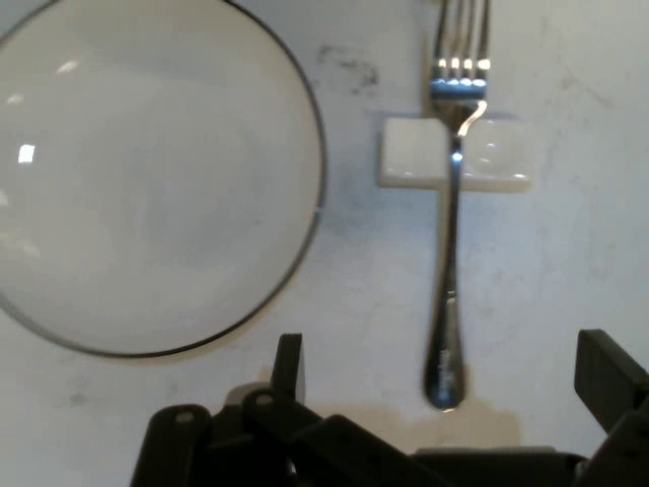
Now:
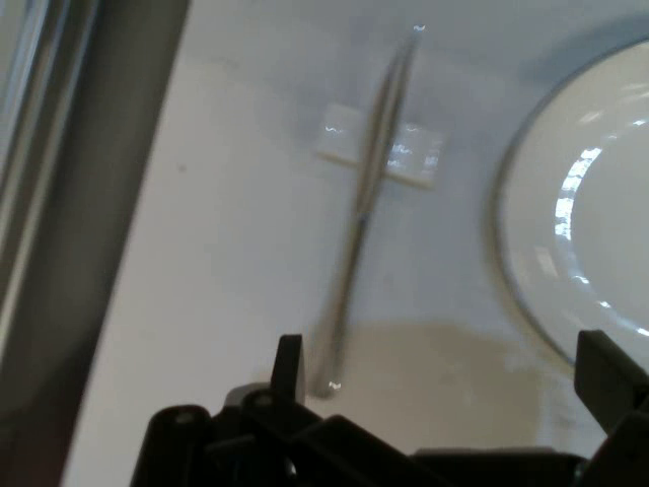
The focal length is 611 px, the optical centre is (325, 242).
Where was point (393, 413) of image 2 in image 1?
out of view
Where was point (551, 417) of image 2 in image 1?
[58, 401]
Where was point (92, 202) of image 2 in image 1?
out of view
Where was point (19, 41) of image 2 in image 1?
out of view
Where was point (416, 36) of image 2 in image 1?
out of view
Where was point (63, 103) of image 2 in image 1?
out of view
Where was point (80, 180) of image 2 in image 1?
out of view
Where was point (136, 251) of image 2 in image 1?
out of view
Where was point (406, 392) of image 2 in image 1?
out of view
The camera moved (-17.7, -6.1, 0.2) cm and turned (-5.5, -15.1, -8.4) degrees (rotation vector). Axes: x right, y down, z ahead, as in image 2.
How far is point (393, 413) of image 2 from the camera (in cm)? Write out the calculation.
In image 1: out of view, so can't triangulate
Estimated depth ~ 36.2 cm
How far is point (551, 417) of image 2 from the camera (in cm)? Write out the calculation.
In image 1: (58, 401)
Lens distortion: small
With the camera's turn undone = (58, 401) rotated by (5.5, 15.1, 8.4) degrees = (222, 304)
Shift in x = 222 - 551 = -329 px
Pixels from centre = 222 - 325 = -103 px
Depth = (focal length * move right - pixels from centre * move ahead) / shift = (611 * (-17.7) - (-103) * 0.2) / (-329) = (-10814.7 - (-20.6)) / (-329) = -10794.1 / (-329) = 32.8 cm
